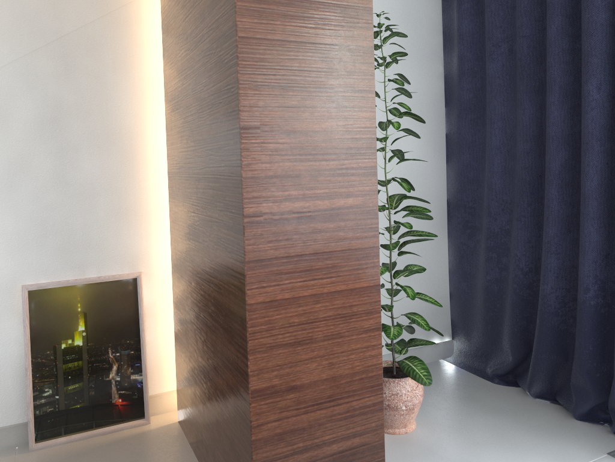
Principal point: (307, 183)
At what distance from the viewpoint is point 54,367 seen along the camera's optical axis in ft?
7.60

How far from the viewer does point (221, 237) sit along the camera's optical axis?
1.70 meters

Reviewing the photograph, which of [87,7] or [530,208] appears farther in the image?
[530,208]

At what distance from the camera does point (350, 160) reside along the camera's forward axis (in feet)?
5.41

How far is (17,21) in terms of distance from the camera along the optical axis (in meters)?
2.26

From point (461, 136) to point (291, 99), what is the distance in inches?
66.6

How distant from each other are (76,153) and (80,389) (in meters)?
1.05

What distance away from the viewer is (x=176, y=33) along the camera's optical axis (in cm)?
215

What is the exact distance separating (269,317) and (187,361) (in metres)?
0.87

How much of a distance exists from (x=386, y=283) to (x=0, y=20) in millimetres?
2262

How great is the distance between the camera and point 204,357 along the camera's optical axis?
6.46 feet

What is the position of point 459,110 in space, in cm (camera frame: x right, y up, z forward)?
(86, 41, 298)

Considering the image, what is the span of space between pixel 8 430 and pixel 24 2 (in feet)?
6.00

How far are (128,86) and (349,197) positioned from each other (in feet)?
4.45

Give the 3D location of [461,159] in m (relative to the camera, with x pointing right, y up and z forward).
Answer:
(0.87, 0.13, 3.00)

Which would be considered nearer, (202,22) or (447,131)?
(202,22)

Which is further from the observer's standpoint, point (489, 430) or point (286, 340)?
point (489, 430)

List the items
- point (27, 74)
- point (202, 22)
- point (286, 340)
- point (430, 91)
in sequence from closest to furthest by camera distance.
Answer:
point (286, 340) < point (202, 22) < point (27, 74) < point (430, 91)

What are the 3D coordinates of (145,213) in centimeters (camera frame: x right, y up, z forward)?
(-77, -14, 251)

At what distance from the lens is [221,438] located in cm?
181

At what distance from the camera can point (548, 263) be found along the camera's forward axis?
2.47 meters

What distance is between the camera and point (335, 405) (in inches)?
64.7

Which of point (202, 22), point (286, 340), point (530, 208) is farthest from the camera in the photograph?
point (530, 208)
